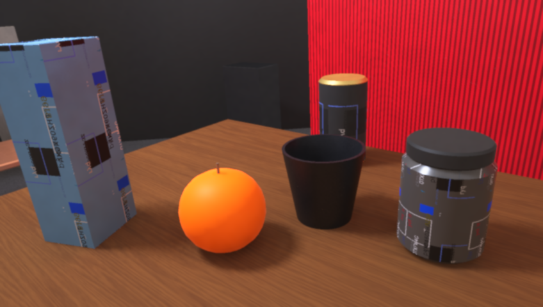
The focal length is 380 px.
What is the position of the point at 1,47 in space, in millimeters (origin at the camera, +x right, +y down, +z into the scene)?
(-229, -90, 319)

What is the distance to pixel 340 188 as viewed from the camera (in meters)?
0.362

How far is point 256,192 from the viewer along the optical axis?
0.344 metres

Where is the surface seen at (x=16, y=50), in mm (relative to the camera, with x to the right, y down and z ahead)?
(-214, -86, 316)

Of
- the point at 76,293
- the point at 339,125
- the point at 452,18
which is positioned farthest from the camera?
the point at 452,18

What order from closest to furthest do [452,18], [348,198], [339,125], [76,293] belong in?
[76,293], [348,198], [339,125], [452,18]

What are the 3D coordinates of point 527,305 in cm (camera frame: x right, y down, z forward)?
(18.8, 11.2, 27.7)

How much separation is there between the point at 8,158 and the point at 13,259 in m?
1.708

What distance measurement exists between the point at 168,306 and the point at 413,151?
234 millimetres

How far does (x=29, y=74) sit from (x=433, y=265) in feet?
1.254

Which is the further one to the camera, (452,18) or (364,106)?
(452,18)

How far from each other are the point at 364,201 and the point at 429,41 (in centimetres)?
51.7

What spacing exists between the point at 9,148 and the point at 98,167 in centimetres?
192.1

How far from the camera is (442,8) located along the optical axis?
0.761 meters

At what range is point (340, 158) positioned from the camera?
419 mm

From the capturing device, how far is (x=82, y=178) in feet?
1.177

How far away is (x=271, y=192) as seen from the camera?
47.1cm

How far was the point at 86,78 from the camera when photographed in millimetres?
357

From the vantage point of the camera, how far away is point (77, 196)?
0.358 meters

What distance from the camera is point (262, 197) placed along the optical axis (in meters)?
0.353

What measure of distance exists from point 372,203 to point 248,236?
0.166 meters

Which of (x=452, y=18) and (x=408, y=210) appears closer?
(x=408, y=210)

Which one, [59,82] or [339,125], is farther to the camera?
[339,125]
